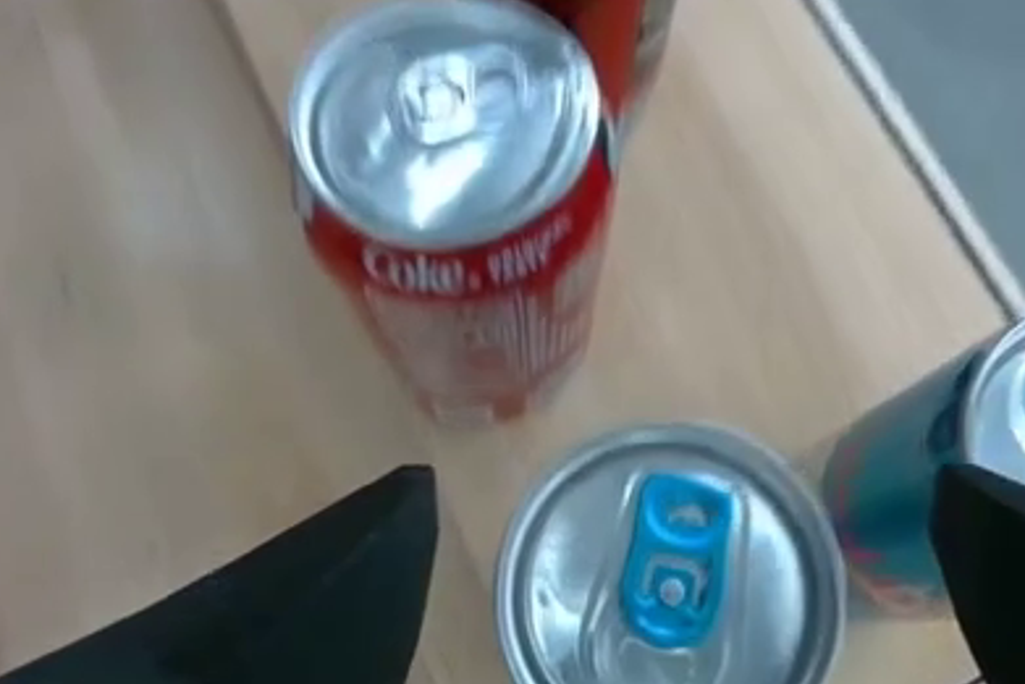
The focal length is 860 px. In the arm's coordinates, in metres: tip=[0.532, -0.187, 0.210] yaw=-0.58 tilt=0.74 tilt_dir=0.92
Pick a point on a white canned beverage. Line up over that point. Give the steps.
White canned beverage: at (672, 575)
Where the gripper would land: (685, 533)
Error right in the picture ≈ -0.002 m
Error up in the picture ≈ -0.006 m
Picture right, in the arm's axes = (cos(yaw), sin(yaw)) = (cos(-0.58), sin(-0.58)) = (0.836, -0.548)
Picture up, in the arm's axes = (-sin(yaw), cos(yaw)) = (0.548, 0.836)
Move = error right × picture right + error up × picture up = -0.002 × (0.836, -0.548) + (-0.006) × (0.548, 0.836) = (-0.005, -0.004) m
Target = tip + move = (0.532, -0.187) + (-0.005, -0.004) = (0.527, -0.191) m
Length of the move = √((-0.005)² + (-0.004)²) = 0.006 m
Lined up before the move (within 0.02 m)? 0.006 < 0.02, so yes
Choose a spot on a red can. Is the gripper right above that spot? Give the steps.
Red can: at (452, 134)
Where the gripper would land: (685, 533)
Error right in the picture ≈ -0.040 m
Error up in the picture ≈ 0.070 m
Picture right, in the arm's axes = (cos(yaw), sin(yaw)) = (cos(-0.58), sin(-0.58)) = (0.836, -0.548)
Picture up, in the arm's axes = (-sin(yaw), cos(yaw)) = (0.548, 0.836)
Move = error right × picture right + error up × picture up = -0.040 × (0.836, -0.548) + 0.070 × (0.548, 0.836) = (0.005, 0.080) m
Target = tip + move = (0.532, -0.187) + (0.005, 0.080) = (0.537, -0.107) m
Length of the move = √(0.005² + 0.080²) = 0.080 m
Lined up (within 0.02 m)? 0.080 ≥ 0.02, so no
